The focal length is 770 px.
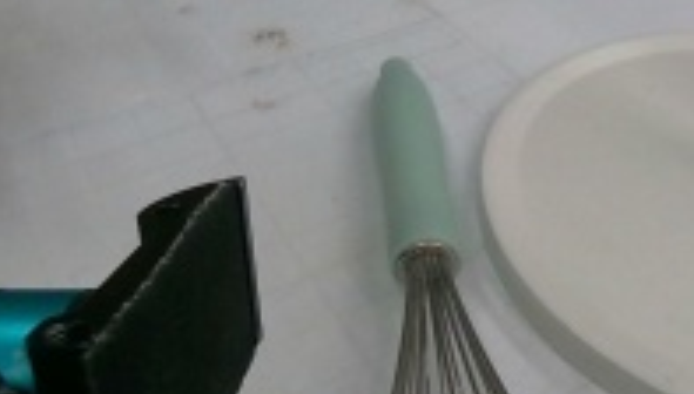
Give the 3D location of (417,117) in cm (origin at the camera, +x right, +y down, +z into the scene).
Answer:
(2.6, -2.8, 27.3)

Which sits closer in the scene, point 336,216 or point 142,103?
point 336,216

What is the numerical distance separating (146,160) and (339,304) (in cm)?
10.7

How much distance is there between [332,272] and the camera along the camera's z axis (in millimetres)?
250

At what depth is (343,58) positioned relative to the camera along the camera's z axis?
351 mm

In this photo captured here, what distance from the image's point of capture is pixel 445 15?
0.37m

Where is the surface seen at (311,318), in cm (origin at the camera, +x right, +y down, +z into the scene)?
(-1.0, 3.7, 23.6)

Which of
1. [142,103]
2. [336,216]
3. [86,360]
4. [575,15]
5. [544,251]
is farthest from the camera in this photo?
[575,15]

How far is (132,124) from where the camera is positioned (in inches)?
12.64

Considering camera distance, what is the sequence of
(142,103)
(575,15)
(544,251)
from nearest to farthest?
(544,251)
(142,103)
(575,15)

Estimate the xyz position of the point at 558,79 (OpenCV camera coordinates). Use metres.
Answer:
(0.087, -0.049, 0.307)

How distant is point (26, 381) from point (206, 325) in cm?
2.1

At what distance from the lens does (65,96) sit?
13.35 inches

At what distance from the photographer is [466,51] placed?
0.35m

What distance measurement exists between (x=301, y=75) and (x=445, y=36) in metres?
0.07

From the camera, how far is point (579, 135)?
277mm

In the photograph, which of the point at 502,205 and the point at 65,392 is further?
the point at 502,205

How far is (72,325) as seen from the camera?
0.07 meters

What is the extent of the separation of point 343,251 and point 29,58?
19.5 cm

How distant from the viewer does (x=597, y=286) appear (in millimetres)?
220

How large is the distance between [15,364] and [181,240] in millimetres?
19

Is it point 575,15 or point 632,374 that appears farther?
point 575,15

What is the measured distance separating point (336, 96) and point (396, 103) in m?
0.05
